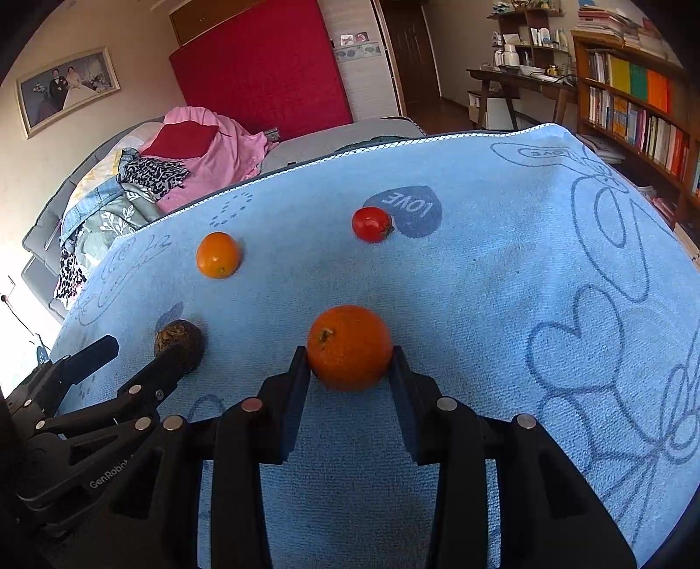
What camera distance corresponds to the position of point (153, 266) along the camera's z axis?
0.250m

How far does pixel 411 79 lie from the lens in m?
3.424

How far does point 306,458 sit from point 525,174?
275 mm

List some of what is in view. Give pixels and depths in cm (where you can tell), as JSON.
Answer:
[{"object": "brown fruit", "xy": [178, 344]}, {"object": "tangerine", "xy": [349, 346], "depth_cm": 10.2}, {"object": "citrus", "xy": [218, 255], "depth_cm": 18.6}, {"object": "tomato", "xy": [371, 223], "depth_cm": 17.3}]

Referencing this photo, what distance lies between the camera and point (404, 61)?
3221 millimetres

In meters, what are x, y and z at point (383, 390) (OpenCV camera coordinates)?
(0.017, 0.048, 0.119)

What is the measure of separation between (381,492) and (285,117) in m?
3.031

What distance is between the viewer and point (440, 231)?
6.85 inches

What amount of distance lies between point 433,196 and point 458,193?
0.021 metres

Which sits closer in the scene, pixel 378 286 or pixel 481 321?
pixel 481 321

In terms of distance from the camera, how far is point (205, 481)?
98 millimetres

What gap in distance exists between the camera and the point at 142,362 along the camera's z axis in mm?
164

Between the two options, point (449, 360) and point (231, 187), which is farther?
point (231, 187)

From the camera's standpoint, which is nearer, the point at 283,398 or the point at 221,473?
the point at 221,473

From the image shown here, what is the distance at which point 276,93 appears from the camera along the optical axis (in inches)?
86.52

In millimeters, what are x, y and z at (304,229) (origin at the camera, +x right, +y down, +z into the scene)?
(-36, -49, 221)

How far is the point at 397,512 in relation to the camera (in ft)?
0.261

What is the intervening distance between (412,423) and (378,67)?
3.303 m
